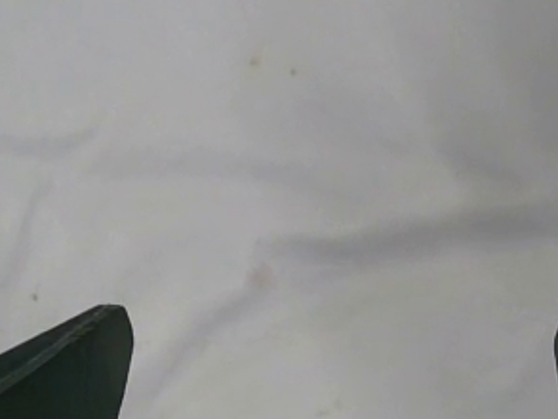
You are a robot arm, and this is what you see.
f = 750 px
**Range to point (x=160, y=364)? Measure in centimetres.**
37.3 cm

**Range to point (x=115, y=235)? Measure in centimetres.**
37.4 cm

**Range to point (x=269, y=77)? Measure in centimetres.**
30.2 cm

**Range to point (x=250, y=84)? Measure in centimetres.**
30.8 cm

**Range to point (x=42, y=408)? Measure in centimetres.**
11.0 cm

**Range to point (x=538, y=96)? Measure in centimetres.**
23.8 cm

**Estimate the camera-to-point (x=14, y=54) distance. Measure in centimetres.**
39.2 cm

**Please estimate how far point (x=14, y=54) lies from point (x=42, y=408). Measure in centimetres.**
31.8 cm

